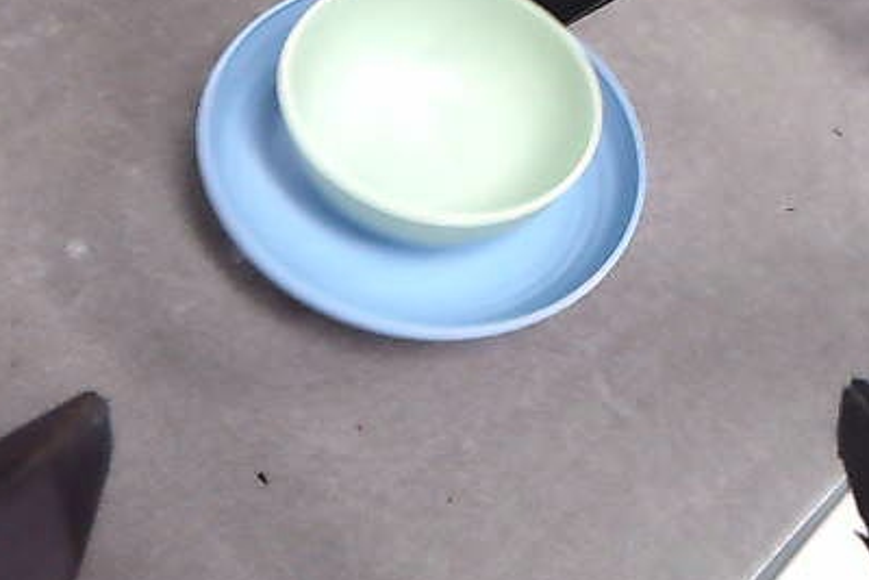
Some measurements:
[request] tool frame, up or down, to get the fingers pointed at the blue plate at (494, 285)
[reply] Down
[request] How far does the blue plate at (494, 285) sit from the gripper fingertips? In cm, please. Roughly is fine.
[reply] Approx. 32 cm
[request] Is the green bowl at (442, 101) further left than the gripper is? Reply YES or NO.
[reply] YES
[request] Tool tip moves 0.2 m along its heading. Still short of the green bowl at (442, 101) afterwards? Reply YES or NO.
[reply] YES
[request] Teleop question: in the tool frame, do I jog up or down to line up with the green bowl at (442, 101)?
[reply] Down
